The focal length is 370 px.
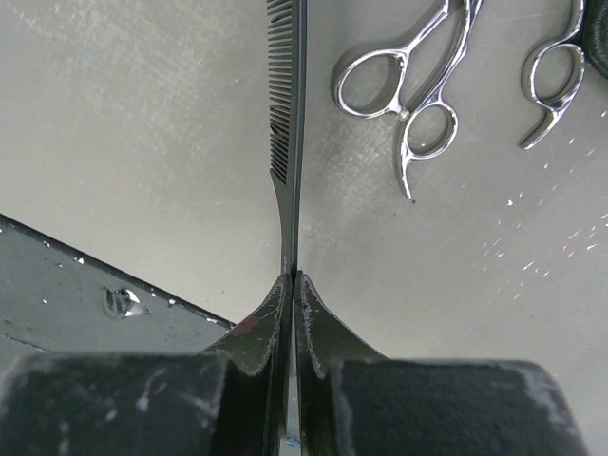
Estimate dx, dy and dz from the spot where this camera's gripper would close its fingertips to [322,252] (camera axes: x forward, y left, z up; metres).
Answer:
(0.036, -0.013, 0.010)

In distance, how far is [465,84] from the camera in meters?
0.15

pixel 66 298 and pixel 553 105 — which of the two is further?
pixel 66 298

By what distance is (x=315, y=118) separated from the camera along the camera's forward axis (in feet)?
0.51

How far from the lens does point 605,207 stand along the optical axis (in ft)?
0.60

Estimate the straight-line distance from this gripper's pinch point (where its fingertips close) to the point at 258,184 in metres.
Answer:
0.05

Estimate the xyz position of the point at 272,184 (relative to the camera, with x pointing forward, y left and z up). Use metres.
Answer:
(0.167, 0.014, 0.021)

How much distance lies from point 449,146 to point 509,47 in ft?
0.14

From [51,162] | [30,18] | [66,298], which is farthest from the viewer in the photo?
[66,298]

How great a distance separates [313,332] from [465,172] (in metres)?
0.12

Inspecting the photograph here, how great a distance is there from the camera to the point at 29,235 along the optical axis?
0.17 meters

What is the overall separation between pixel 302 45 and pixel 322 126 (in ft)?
0.11

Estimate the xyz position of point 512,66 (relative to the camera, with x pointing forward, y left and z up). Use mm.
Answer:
(149, -85, 67)

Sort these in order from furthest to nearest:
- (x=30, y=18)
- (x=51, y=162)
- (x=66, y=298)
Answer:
1. (x=66, y=298)
2. (x=51, y=162)
3. (x=30, y=18)

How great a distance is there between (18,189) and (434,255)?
19.7cm

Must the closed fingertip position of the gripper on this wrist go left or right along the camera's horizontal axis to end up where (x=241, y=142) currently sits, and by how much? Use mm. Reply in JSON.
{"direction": "left", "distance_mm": 23}

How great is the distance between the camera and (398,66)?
146 millimetres

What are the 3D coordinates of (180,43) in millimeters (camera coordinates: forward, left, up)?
(140, 47, 71)

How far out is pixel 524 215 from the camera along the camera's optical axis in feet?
0.59

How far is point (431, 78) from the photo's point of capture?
0.15m

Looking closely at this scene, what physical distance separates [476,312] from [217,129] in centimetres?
16.8

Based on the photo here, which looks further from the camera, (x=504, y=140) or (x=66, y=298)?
(x=66, y=298)

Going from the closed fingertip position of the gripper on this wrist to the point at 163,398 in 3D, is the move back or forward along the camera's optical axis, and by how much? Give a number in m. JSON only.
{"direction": "back", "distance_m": 0.118}

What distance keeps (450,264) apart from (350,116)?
0.309 ft

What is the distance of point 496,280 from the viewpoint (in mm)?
199

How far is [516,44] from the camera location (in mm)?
146

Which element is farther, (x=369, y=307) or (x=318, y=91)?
(x=369, y=307)
